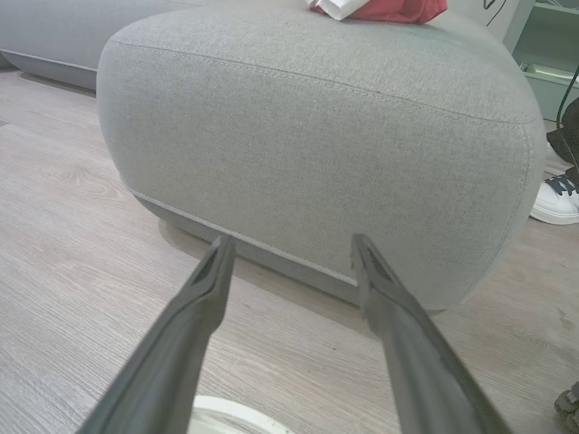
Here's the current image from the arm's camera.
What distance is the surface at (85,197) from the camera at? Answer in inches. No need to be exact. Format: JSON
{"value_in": 25}
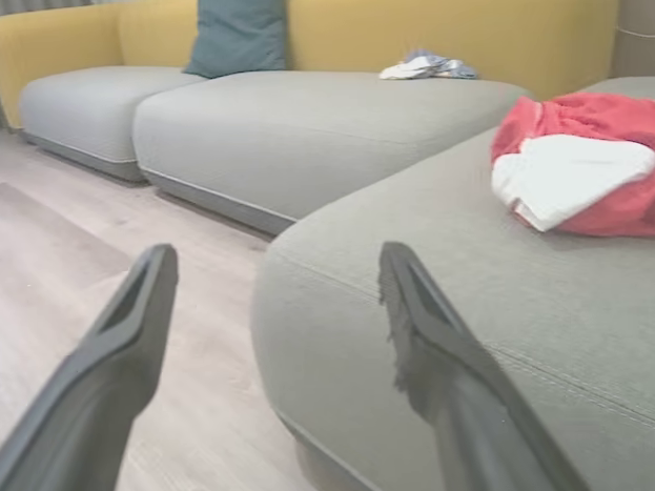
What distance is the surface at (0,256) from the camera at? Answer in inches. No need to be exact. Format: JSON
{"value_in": 56}
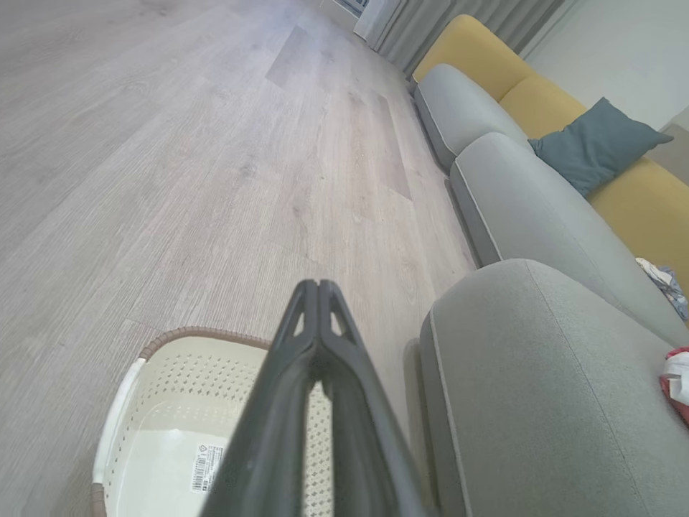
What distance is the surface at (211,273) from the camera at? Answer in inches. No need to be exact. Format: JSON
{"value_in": 26}
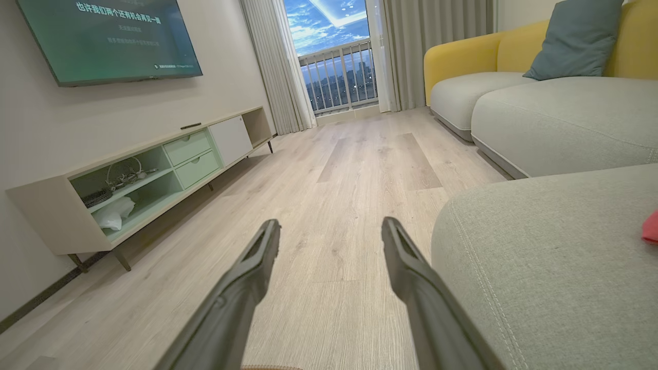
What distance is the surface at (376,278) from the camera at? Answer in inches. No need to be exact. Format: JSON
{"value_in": 32}
